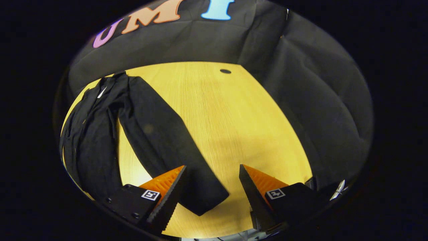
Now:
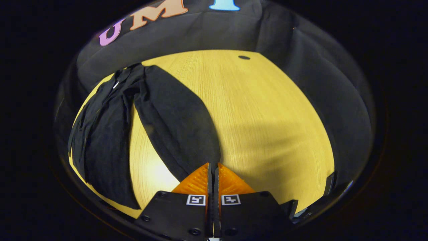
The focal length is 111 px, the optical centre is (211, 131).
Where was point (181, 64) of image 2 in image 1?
[164, 76]
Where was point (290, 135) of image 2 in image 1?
[265, 149]
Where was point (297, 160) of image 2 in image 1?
[272, 170]
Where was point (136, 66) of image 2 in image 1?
[120, 76]
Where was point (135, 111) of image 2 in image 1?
[120, 126]
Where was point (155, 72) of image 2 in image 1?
[139, 85]
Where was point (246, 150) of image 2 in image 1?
[224, 164]
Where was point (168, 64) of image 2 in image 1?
[152, 76]
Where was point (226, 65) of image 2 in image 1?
[207, 80]
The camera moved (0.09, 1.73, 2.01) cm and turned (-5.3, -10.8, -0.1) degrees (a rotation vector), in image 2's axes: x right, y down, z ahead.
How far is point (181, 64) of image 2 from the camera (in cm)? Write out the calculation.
Same point in image 1: (164, 76)
Lens distortion: too large to triangulate
Estimated depth ≈ 36.0 cm
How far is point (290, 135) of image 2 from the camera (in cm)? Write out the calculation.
Same point in image 1: (265, 149)
Lens distortion: too large to triangulate
Estimated depth ≈ 19.7 cm
